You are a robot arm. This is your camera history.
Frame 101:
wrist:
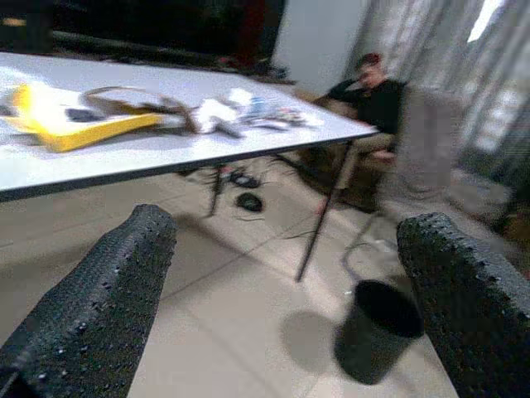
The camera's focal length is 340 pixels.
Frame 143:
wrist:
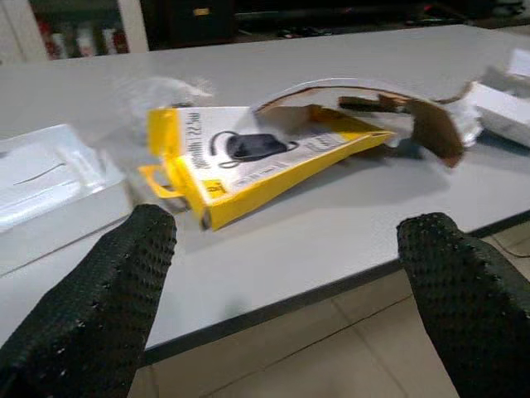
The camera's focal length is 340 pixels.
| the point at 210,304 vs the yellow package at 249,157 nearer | point at 210,304 |
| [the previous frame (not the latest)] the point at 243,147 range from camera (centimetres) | 65.7 |
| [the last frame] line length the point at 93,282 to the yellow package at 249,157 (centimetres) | 23.2 |
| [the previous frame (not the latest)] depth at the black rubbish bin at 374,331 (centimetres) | 96.3 |
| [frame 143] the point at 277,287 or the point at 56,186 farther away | point at 56,186 |
